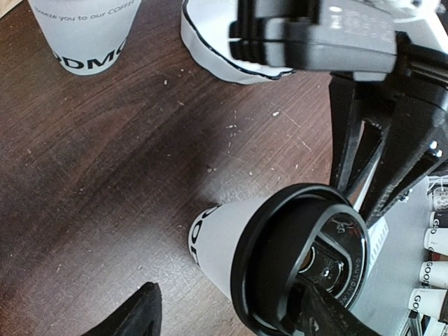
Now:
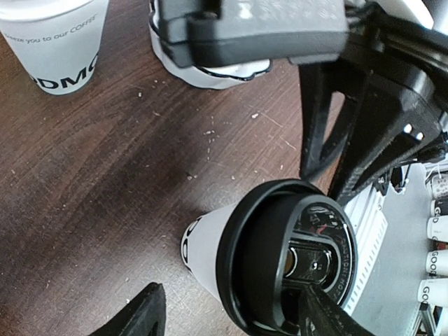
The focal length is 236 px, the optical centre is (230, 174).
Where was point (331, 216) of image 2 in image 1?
moved
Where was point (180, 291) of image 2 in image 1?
[191, 281]
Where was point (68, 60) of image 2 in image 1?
[99, 41]
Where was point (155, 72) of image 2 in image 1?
[182, 61]
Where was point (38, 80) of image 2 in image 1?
[63, 58]
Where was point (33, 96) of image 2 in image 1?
[54, 74]
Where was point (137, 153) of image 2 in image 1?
[159, 142]
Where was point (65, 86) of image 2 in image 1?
[90, 67]
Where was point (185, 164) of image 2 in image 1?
[206, 156]
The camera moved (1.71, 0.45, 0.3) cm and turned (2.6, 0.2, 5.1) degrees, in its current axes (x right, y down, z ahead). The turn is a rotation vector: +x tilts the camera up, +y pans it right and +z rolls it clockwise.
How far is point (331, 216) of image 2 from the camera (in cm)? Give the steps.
Match in image 1: it moved, so can't triangulate
Depth ≈ 11.2 cm
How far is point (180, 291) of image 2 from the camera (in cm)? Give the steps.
Match in image 1: (191, 281)
Lens distortion: too large to triangulate
Depth ≈ 18.7 cm
